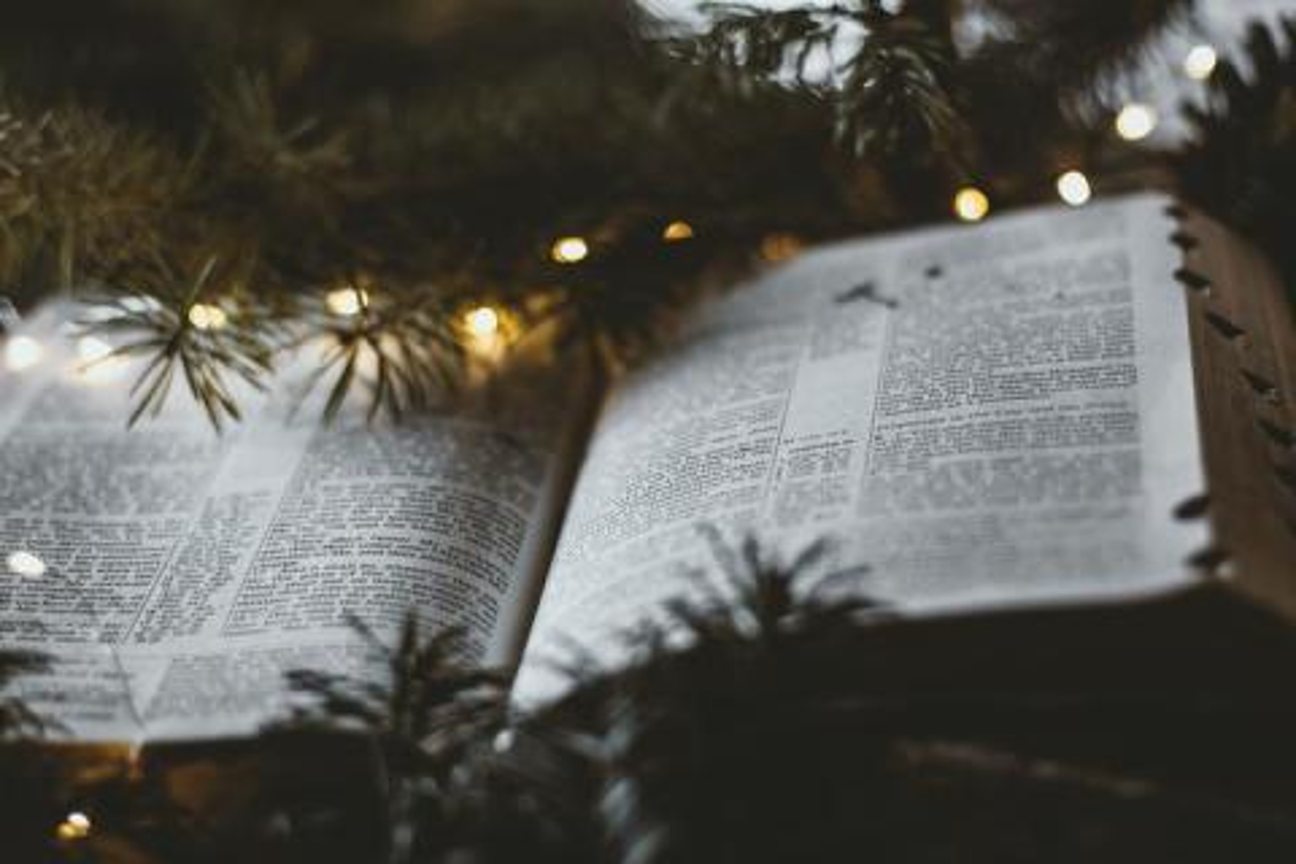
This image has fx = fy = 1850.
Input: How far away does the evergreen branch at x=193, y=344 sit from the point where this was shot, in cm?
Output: 46.9
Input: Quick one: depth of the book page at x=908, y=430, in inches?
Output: 17.5
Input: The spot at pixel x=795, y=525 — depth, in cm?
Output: 42.8
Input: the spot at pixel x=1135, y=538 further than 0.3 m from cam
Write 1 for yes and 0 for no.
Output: 1
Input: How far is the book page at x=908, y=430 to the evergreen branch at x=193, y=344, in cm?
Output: 18.0
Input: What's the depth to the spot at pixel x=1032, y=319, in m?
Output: 0.469
